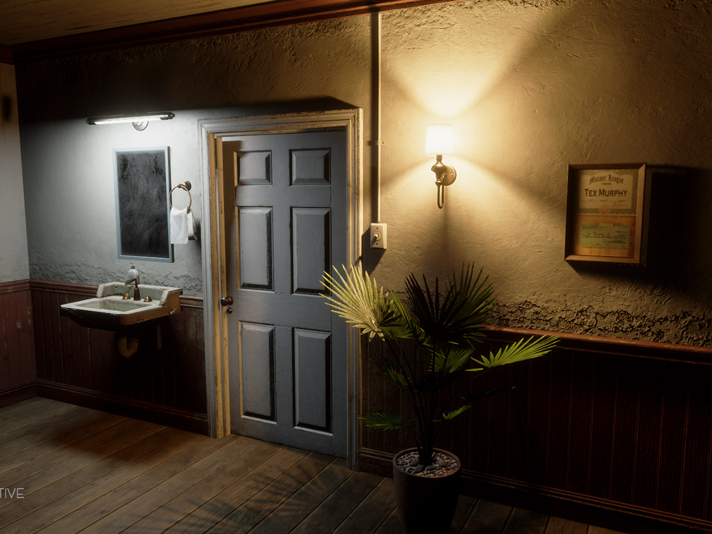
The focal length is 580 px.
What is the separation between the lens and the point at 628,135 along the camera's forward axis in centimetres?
250

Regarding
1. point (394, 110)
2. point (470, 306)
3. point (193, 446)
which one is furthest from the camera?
point (193, 446)

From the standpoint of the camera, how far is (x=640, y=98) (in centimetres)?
246

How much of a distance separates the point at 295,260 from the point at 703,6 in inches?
90.3

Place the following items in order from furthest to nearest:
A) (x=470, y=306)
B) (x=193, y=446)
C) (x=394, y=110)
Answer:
(x=193, y=446) > (x=394, y=110) > (x=470, y=306)

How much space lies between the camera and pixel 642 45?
2434 mm

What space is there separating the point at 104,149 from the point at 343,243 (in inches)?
73.2

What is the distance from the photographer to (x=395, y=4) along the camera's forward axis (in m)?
2.86

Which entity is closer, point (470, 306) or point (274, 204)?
point (470, 306)

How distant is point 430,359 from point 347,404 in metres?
0.67

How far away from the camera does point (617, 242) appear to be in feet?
8.41

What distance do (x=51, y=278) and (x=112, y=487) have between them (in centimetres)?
190

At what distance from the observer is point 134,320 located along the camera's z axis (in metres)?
3.42

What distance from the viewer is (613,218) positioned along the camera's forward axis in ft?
8.40

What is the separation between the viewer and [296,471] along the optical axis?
323 cm

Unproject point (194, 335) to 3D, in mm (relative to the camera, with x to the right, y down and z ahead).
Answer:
(-1043, 443, 3714)

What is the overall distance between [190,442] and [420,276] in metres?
1.84

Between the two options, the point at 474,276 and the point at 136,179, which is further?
the point at 136,179

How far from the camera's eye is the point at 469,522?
2745mm

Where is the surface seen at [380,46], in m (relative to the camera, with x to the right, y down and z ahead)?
(0.13, -1.12, 2.93)

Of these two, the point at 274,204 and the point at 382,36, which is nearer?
the point at 382,36

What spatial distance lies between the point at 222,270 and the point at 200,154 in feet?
2.37

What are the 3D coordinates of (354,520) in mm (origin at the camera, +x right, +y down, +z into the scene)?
(-7, 1207, 2748)
